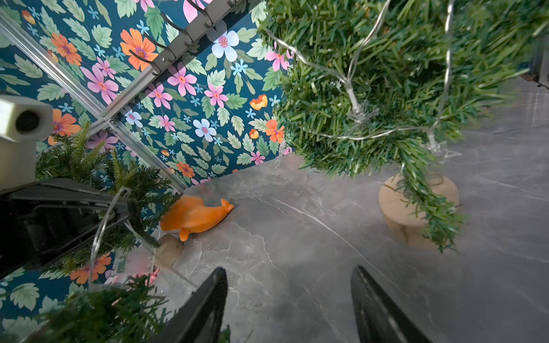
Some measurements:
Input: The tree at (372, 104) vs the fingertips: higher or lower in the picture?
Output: In the picture, the tree at (372, 104) appears higher than the fingertips.
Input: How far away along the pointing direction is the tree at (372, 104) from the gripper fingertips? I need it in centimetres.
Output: To be level with the tree at (372, 104), the gripper must still advance 9.5 centimetres.
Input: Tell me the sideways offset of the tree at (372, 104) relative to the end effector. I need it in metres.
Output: The lateral shift required before the jaws line up with the tree at (372, 104) is 0.069 metres to the right.
